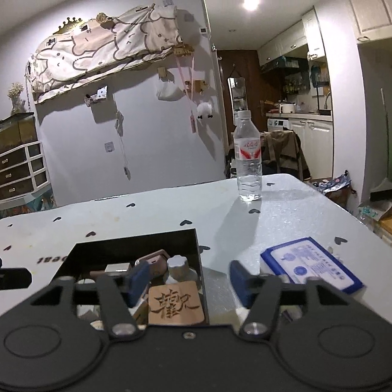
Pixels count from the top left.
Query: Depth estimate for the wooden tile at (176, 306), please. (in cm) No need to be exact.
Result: about 24 cm
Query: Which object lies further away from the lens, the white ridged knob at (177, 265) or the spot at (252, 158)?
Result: the spot at (252, 158)
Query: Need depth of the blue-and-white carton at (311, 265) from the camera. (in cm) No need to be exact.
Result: about 22 cm
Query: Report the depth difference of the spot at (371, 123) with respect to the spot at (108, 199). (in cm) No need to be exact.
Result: about 46 cm
